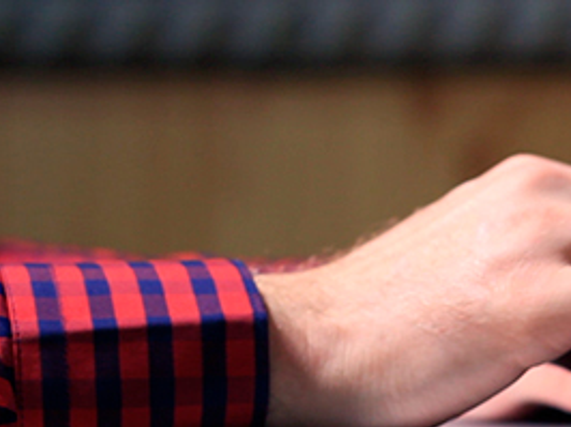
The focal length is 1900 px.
> Can you tell how far the shirt cuff at [134, 359] is from the camera, in inches? A rough figure will do. Number only.
19
> Find the distance between the point at [155, 357] and the camera. I need it in inches. A rough figure will do. Number only.
19
> Looking at this photo, what's the depth of the point at [327, 361], in inches? A rough figure will do. Number only.
19
